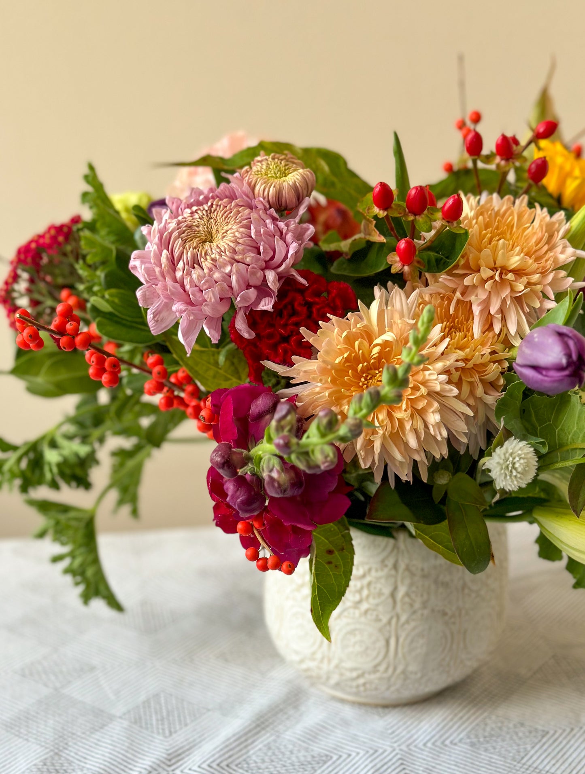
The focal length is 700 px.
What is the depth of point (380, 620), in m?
0.475
